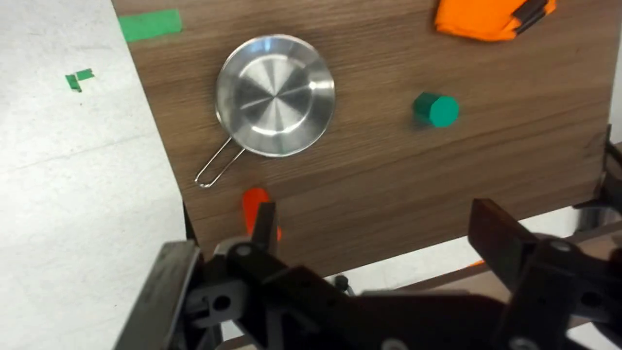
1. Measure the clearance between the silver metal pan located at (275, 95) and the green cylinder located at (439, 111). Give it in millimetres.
109
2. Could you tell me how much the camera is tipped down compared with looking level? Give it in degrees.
66
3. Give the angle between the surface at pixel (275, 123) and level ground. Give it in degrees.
2
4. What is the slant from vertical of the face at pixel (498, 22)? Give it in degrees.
87
